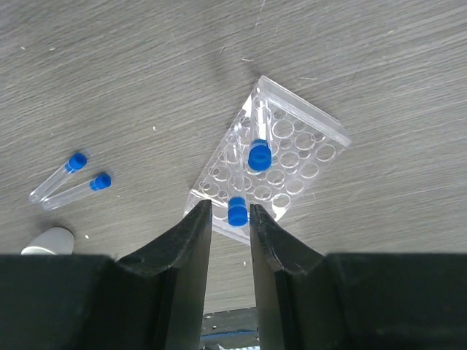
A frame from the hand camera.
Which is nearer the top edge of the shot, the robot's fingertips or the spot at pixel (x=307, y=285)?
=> the robot's fingertips
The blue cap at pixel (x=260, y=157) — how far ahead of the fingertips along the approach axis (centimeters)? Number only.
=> 2.4
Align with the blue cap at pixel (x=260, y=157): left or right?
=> right
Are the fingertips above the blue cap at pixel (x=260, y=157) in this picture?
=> no
